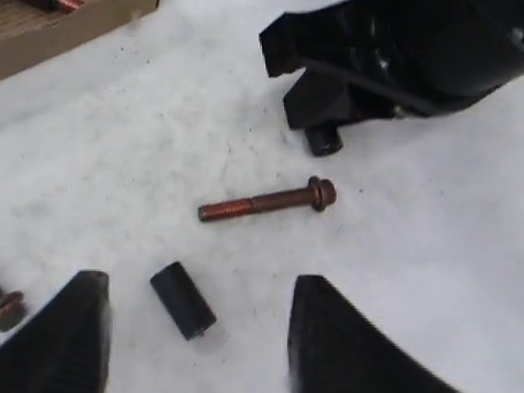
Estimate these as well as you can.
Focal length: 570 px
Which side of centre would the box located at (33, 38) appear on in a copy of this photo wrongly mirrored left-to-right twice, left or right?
left

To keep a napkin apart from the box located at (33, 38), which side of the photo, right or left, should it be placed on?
right

